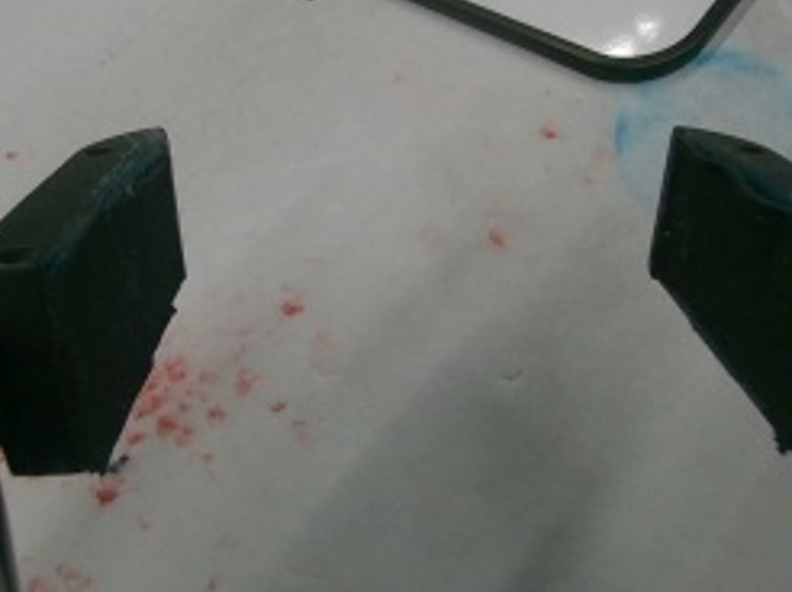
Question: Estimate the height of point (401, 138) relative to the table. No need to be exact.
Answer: Point (401, 138) is 0 millimetres above the table.

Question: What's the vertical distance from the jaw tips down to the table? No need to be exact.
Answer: To bring its tips level with the table, the hand must descend 40 millimetres.

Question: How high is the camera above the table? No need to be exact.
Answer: The camera is 128 millimetres above the table.

